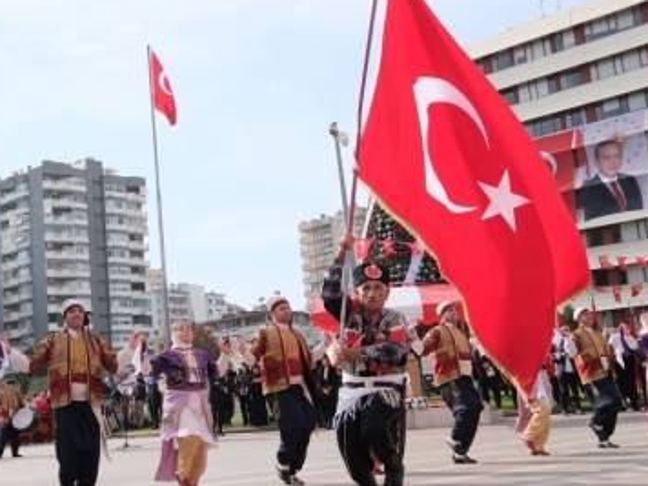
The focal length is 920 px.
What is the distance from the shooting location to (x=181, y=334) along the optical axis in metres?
10.6

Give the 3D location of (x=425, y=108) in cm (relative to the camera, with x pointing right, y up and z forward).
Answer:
(98, 131, 917)

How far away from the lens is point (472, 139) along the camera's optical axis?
934cm

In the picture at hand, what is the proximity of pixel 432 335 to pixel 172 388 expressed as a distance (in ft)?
10.9

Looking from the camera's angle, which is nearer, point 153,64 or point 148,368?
point 148,368

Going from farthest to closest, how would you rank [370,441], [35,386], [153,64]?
[35,386] → [153,64] → [370,441]

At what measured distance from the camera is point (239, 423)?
30105 millimetres

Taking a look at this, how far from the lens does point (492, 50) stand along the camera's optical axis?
230 feet

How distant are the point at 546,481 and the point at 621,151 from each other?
178 ft

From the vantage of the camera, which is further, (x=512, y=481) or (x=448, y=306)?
(x=448, y=306)

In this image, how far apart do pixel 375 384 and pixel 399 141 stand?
288 cm

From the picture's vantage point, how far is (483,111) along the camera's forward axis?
9695 millimetres

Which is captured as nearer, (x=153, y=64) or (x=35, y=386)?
(x=153, y=64)

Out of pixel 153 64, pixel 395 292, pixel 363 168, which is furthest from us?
pixel 153 64

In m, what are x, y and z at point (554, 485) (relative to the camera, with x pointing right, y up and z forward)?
(2.08, -2.20, 8.49)

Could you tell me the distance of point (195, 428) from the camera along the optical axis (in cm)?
975

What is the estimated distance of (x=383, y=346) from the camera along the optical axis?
6907mm

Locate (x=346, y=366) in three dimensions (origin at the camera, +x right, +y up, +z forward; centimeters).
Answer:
(17, -93, 695)

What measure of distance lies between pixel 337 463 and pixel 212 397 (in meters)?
12.8

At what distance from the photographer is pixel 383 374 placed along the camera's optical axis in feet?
22.6

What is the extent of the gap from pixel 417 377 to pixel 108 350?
9789 mm

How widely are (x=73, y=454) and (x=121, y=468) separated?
5.96 meters

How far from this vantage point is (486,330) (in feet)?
27.7
